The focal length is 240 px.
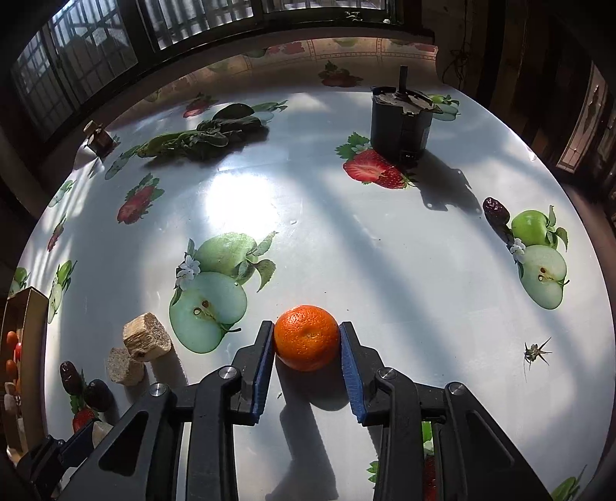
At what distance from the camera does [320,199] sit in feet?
0.593

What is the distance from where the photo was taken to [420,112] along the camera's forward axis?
0.490 feet

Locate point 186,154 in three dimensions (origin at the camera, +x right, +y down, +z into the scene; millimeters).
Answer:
(-149, -141, 248)

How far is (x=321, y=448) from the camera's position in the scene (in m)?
0.099

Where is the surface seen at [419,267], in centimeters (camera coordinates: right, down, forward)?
(7.6, 0.1, 14.3)

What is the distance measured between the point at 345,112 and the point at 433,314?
25.9 cm

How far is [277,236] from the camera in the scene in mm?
168

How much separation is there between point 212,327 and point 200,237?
0.077 meters

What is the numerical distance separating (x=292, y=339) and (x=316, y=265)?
0.060 meters

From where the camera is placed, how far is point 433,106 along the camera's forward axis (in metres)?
0.154

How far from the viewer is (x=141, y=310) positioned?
15.1 cm

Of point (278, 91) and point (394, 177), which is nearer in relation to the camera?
point (394, 177)

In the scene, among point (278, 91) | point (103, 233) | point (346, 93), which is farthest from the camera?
point (278, 91)

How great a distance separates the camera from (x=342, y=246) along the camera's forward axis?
157 millimetres

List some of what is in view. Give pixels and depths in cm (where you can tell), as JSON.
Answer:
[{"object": "insect", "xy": [535, 352]}, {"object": "black pot", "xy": [402, 123], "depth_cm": 16.1}, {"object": "small orange", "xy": [307, 337], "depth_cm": 10.4}]

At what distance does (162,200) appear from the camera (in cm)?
21.0

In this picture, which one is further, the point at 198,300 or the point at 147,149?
the point at 147,149

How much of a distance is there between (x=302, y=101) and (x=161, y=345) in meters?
0.343
